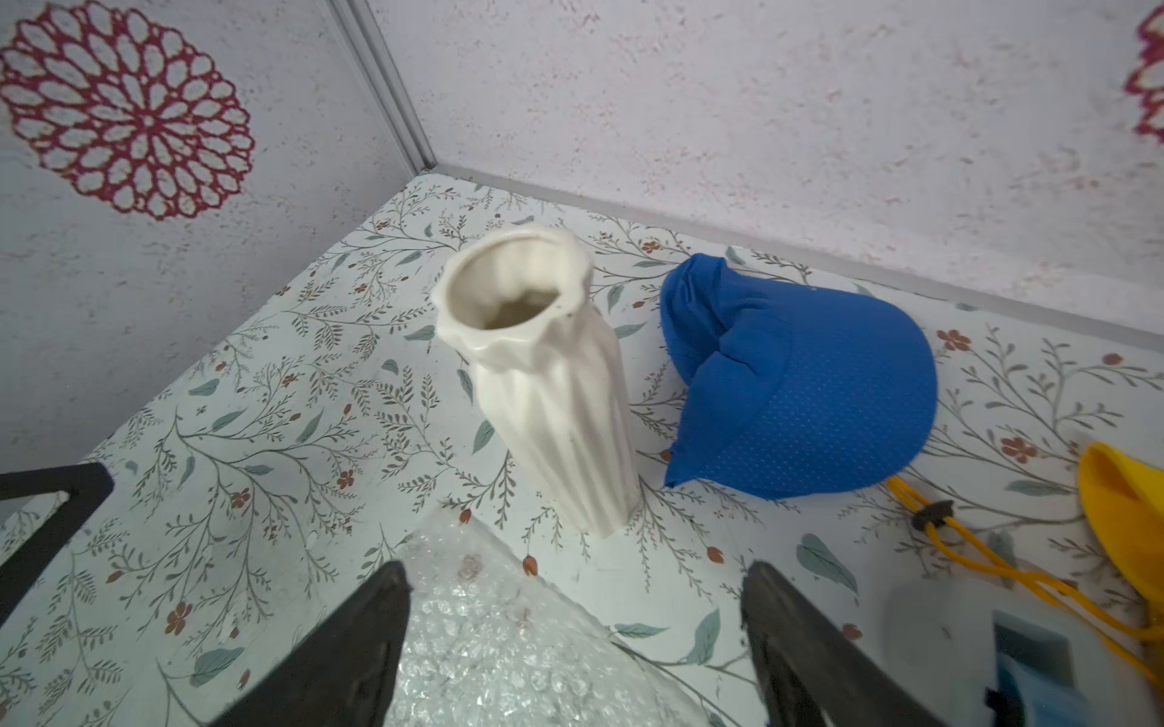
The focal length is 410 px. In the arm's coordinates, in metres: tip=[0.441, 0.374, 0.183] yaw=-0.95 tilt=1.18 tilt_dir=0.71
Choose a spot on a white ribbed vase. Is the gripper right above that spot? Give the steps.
White ribbed vase: at (519, 266)
Where the gripper would land: (640, 667)
Error right in the picture ≈ -0.019 m
Error up in the picture ≈ 0.095 m
Picture right, in the arm's axes = (cos(yaw), sin(yaw)) = (cos(-0.95), sin(-0.95)) = (0.582, -0.813)
Picture up, in the arm's axes = (-sin(yaw), cos(yaw)) = (0.813, 0.582)
Move = error right × picture right + error up × picture up = -0.019 × (0.582, -0.813) + 0.095 × (0.813, 0.582) = (0.066, 0.071) m
New position = tip + move = (0.441, 0.374) + (0.066, 0.071) = (0.507, 0.445) m
Distance to move = √(0.066² + 0.071²) = 0.097 m
Lined up (within 0.02 m)? 0.097 ≥ 0.02, so no
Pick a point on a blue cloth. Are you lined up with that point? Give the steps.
Blue cloth: at (806, 367)
Where the gripper would land: (640, 667)
Error right in the picture ≈ 0.117 m
Error up in the picture ≈ 0.135 m
Picture right, in the arm's axes = (cos(yaw), sin(yaw)) = (cos(-0.95), sin(-0.95)) = (0.582, -0.813)
Picture up, in the arm's axes = (-sin(yaw), cos(yaw)) = (0.813, 0.582)
Move = error right × picture right + error up × picture up = 0.117 × (0.582, -0.813) + 0.135 × (0.813, 0.582) = (0.178, -0.017) m
New position = tip + move = (0.441, 0.374) + (0.178, -0.017) = (0.619, 0.357) m
Distance to move = √(0.178² + (-0.017)²) = 0.179 m
Lined up (within 0.02 m)? 0.179 ≥ 0.02, so no
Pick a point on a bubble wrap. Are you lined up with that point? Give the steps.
Bubble wrap: at (507, 657)
Where the gripper would land: (640, 667)
Error right in the picture ≈ -0.074 m
Error up in the picture ≈ 0.005 m
Picture right, in the arm's axes = (cos(yaw), sin(yaw)) = (cos(-0.95), sin(-0.95)) = (0.582, -0.813)
Picture up, in the arm's axes = (-sin(yaw), cos(yaw)) = (0.813, 0.582)
Move = error right × picture right + error up × picture up = -0.074 × (0.582, -0.813) + 0.005 × (0.813, 0.582) = (-0.039, 0.063) m
New position = tip + move = (0.441, 0.374) + (-0.039, 0.063) = (0.402, 0.437) m
Distance to move = √((-0.039)² + 0.063²) = 0.074 m
Lined up (within 0.02 m)? 0.074 ≥ 0.02, so no
